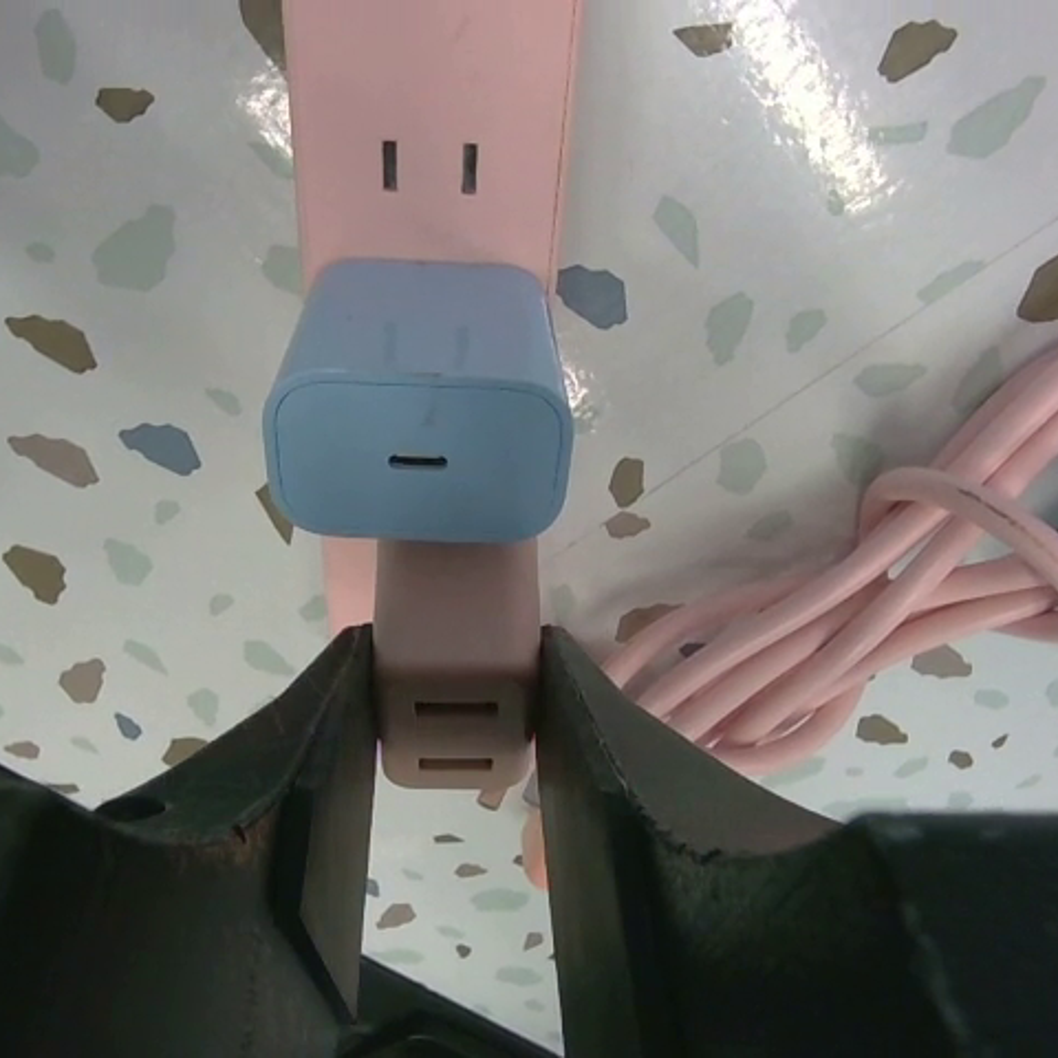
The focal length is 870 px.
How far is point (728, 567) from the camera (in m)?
0.221
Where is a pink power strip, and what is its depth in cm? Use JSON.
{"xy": [430, 104], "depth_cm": 13.1}
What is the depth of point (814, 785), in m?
0.275
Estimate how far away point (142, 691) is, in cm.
25.3
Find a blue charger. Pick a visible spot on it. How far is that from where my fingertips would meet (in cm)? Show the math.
Where the fingertips would meet: pixel (456, 646), depth ≈ 14.9 cm
Blue charger: pixel (415, 417), depth ≈ 11.7 cm
Forward = object depth − fingertip depth = 11.7 − 14.9 = -3.2 cm
Right of the fingertips ≈ -0.5 cm
Down from the fingertips ≈ -3.5 cm
Total distance = √(forward² + right² + down²) = √((-3.2)² + (-0.5)² + (-3.5)²) = 4.8 cm
